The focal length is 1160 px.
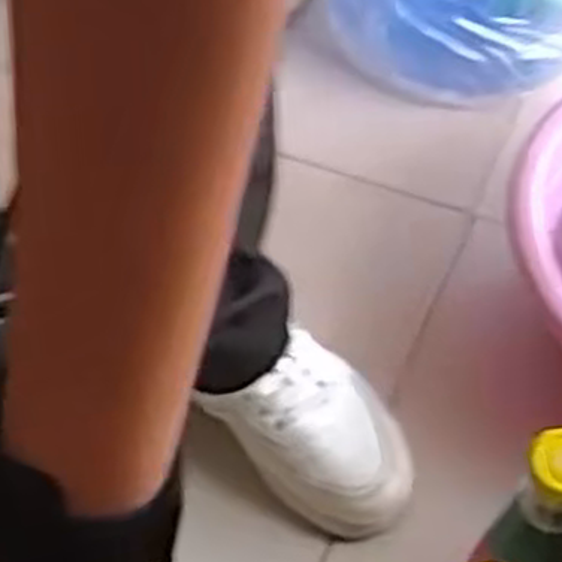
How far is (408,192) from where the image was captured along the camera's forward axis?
1.078 meters

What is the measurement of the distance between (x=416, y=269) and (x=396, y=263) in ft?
0.071

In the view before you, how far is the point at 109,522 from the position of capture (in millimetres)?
288

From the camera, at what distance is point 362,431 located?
78.4 cm

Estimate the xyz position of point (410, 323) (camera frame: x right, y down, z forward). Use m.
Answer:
(0.117, 0.038, 1.035)

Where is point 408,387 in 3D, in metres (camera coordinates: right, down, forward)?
(0.114, 0.095, 1.024)

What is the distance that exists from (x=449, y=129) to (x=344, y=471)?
0.402 m

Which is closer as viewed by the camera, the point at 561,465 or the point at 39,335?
the point at 39,335

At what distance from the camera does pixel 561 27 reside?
984 mm

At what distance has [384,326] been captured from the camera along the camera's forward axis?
1050 mm

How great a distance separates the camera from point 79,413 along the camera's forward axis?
10.72 inches

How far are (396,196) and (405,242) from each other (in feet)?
0.156

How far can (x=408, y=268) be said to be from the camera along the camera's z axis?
1.059 metres

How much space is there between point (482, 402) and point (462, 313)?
0.085m

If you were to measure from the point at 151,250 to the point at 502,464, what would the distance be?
740mm

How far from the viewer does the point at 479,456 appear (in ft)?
3.158

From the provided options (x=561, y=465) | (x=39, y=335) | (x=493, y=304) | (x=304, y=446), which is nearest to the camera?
(x=39, y=335)

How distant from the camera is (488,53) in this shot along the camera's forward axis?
39.32 inches

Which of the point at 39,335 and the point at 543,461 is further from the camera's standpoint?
the point at 543,461

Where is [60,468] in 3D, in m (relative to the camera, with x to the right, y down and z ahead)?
(-0.052, 0.045, 0.282)

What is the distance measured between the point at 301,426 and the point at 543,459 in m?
0.287

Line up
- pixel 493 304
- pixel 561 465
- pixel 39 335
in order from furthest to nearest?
pixel 493 304 > pixel 561 465 > pixel 39 335
